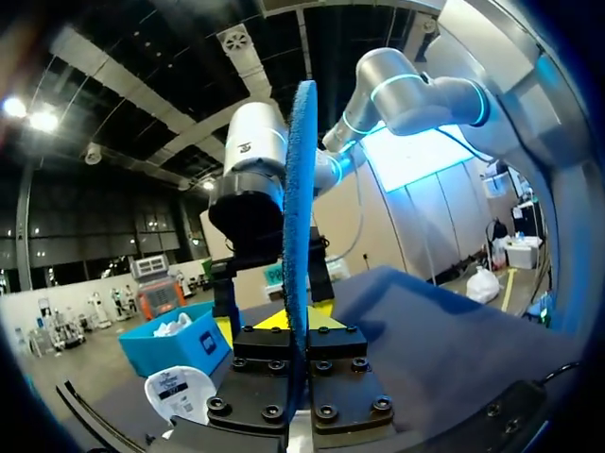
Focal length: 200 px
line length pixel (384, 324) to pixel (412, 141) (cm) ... 170
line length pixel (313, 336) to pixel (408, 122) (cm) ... 37
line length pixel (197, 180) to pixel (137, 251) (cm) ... 390
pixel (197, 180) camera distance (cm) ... 759
